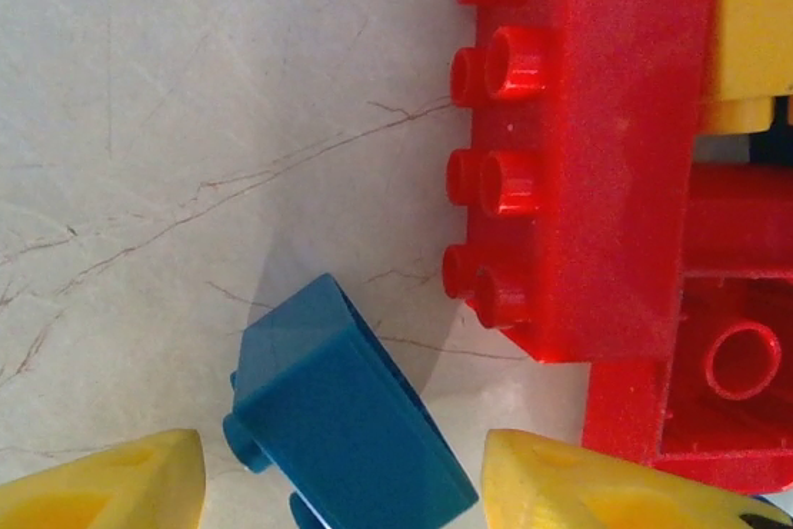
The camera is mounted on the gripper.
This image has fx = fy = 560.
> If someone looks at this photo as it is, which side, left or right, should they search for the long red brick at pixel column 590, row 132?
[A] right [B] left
A
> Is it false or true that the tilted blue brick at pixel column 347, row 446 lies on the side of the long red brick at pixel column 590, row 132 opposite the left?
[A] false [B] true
A
